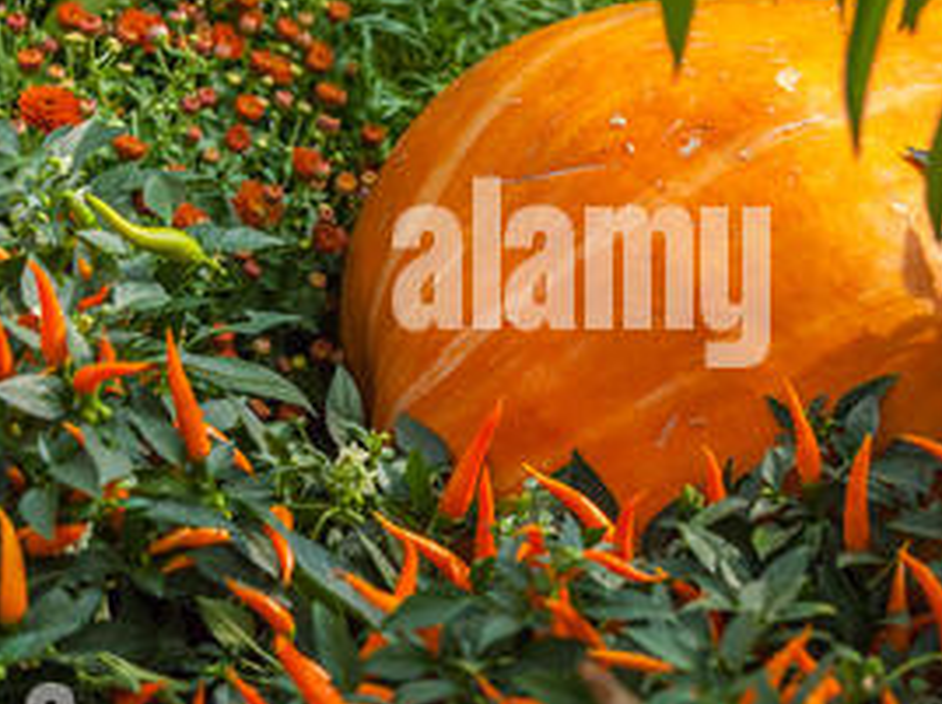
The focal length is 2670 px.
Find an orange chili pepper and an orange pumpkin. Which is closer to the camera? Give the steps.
Orange chili pepper: at (183, 404), depth ≈ 102.8 cm
Orange pumpkin: at (688, 162), depth ≈ 129.6 cm
Comparison: 102.8 < 129.6
Closer: orange chili pepper
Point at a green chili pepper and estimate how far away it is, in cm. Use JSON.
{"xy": [152, 236], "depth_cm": 111.3}
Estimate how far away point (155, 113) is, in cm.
139.9
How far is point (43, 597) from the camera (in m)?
0.983
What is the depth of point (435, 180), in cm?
137.2
